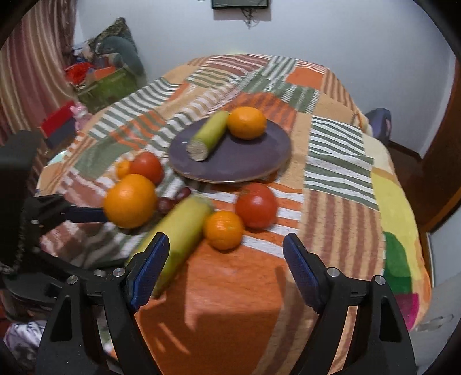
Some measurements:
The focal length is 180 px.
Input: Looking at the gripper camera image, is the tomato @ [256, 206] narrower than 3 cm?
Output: no
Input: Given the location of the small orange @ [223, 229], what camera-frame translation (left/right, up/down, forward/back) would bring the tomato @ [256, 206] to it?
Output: 3.1 cm to the left, then 2.0 cm down, then 0.7 cm back
